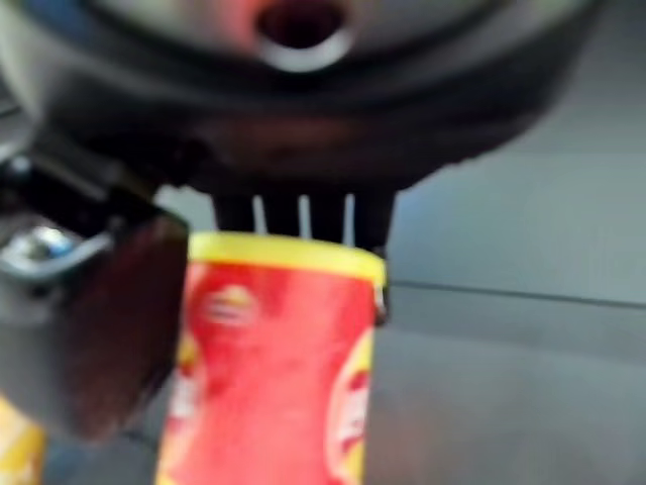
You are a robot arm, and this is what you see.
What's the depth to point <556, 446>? 21.3 cm
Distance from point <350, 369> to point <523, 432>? 21.1 cm
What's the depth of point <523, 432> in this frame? 22.3 cm
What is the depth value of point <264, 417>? 8.6 cm
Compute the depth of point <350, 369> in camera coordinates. 9.5 cm
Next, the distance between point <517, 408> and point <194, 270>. 25.4 cm
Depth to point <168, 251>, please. 7.7 cm
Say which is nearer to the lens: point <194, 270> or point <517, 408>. point <194, 270>
